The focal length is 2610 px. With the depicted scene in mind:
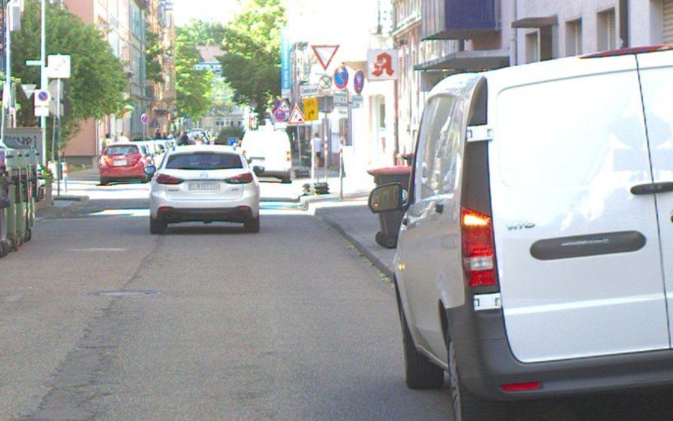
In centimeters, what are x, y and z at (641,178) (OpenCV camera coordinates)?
(139, -14, 1200)

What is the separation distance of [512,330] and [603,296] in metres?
0.45

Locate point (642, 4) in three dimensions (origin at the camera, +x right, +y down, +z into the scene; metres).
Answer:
(3.64, -2.42, 31.12)

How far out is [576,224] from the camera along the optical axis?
1202 cm

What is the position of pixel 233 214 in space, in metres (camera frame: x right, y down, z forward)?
(-1.67, 0.06, 42.13)

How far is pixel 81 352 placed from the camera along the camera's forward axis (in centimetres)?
1860

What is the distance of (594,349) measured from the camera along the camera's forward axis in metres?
12.0

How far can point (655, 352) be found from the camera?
12.0m

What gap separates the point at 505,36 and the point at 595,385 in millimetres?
35974

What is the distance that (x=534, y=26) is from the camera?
4176 cm

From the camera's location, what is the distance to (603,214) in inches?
471

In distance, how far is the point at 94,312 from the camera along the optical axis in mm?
22760

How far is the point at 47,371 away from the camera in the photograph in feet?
56.7

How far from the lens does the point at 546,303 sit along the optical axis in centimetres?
1199
